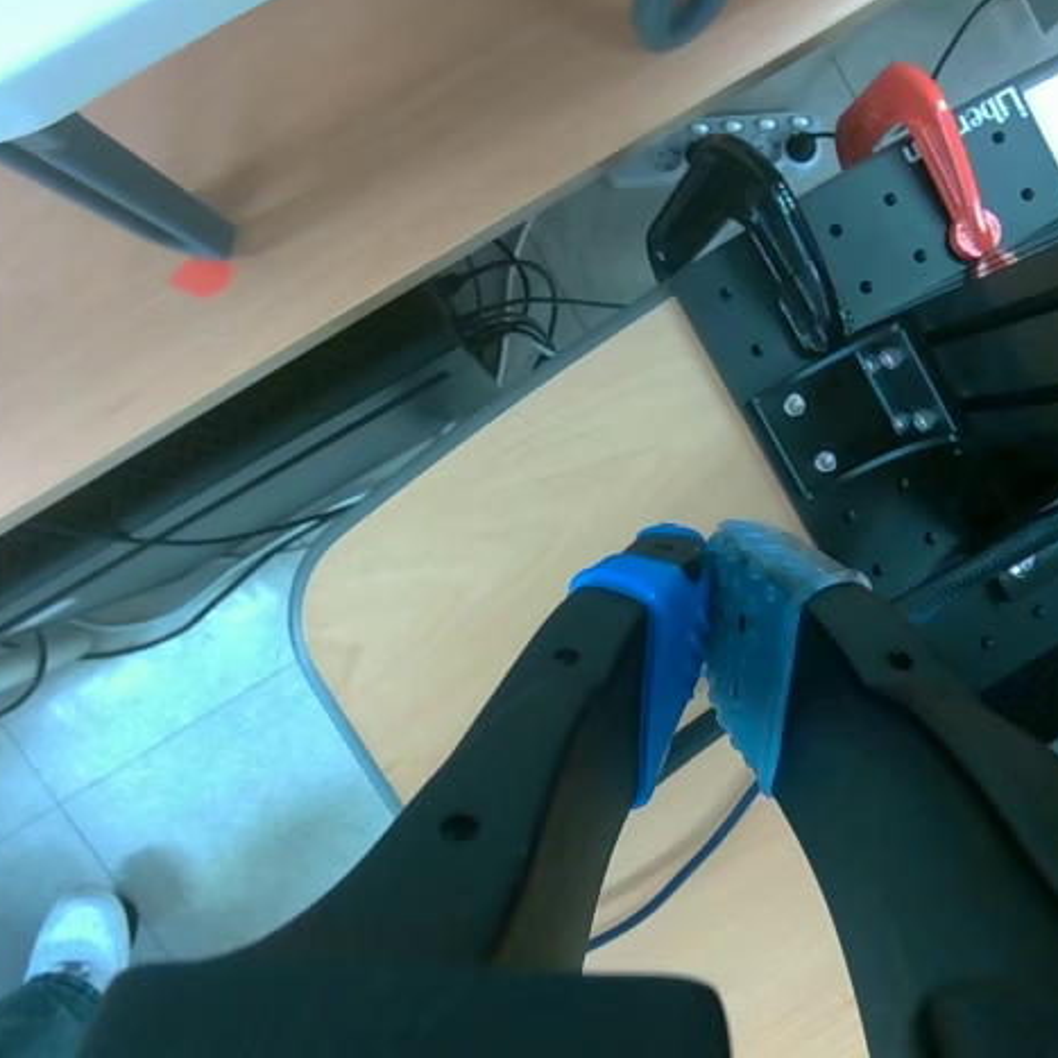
[INFO] camera range to the shoe @ column 87, row 932: 41.4 inches
[INFO] width (the shoe @ column 87, row 932): 4.0 inches
[INFO] point-to-point distance the red clamp @ column 902, row 96–the shoe @ column 87, row 932: 47.7 inches
